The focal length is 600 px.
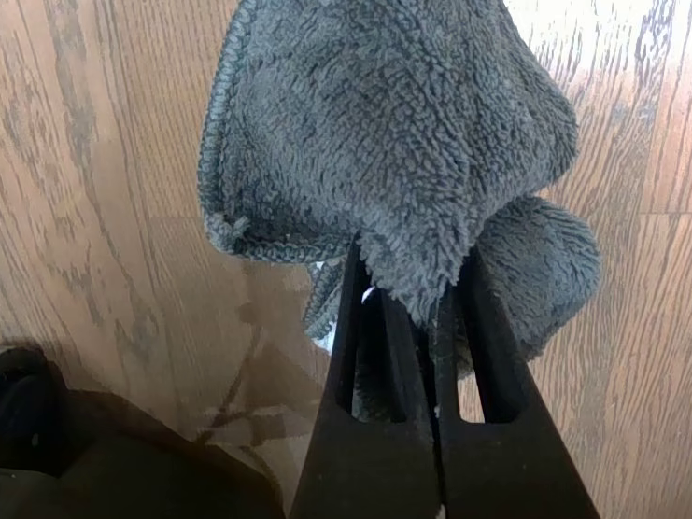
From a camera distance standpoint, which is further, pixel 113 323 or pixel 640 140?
pixel 113 323

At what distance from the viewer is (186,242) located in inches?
19.10

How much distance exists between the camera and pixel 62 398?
54.9cm

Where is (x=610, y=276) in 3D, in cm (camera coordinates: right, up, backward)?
(21.0, -1.4, -47.7)

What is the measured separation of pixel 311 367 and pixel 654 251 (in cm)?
29.6

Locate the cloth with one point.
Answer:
(378, 122)

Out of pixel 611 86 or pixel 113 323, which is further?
pixel 113 323

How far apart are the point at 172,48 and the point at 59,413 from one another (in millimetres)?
335

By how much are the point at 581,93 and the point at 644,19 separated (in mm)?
60

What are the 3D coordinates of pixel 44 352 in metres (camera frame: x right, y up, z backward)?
(-0.269, -0.082, -0.542)

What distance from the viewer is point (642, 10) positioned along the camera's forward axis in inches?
15.37

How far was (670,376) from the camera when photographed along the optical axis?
52.0 centimetres

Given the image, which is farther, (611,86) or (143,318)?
(143,318)

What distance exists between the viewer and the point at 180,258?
491 mm

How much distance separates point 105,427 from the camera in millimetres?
569

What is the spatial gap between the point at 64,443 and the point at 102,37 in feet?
1.18

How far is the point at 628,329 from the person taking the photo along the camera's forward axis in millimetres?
499

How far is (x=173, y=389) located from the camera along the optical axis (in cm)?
55.0
